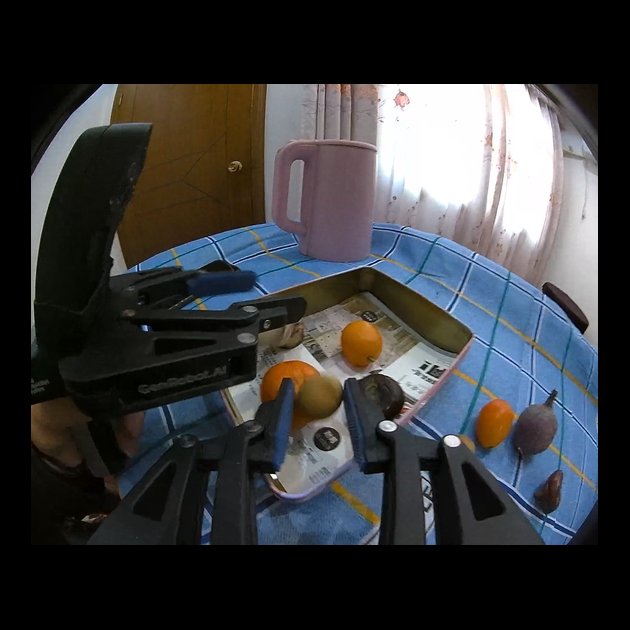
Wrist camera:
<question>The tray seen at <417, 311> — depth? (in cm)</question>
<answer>21.2</answer>
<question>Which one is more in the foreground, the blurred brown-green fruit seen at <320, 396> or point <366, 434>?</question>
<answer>point <366, 434></answer>
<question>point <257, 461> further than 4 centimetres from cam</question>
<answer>Yes.</answer>
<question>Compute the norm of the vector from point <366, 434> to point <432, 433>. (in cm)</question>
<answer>10.4</answer>
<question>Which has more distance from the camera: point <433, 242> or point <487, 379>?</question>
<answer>point <433, 242></answer>
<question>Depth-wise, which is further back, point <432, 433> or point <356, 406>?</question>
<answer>point <432, 433></answer>
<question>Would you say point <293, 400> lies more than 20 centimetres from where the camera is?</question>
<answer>No.</answer>
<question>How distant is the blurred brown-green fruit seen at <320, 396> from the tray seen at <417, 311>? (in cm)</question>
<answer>15.7</answer>
